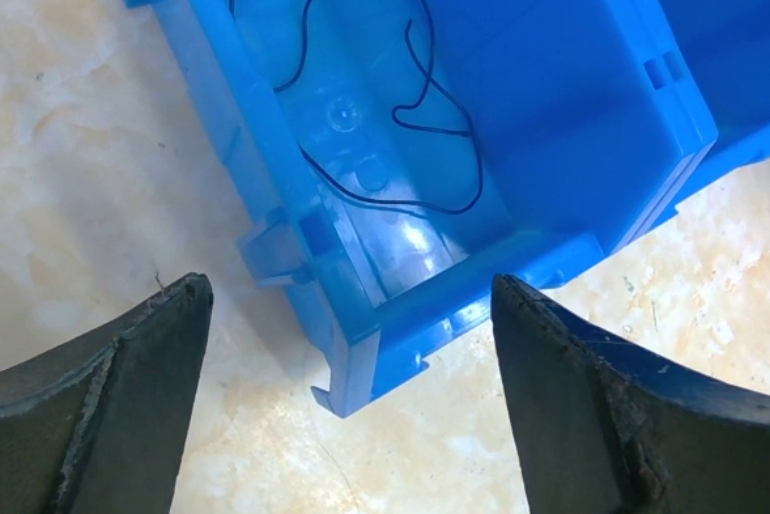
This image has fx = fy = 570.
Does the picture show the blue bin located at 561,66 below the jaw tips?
No.

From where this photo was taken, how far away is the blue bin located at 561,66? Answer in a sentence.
The camera is 23.0 cm from the blue bin located at 561,66.

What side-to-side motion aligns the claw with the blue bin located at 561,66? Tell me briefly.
Approximately 8.7 cm right.

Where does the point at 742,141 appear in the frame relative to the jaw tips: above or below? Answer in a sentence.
In the frame, the point at 742,141 is above the jaw tips.

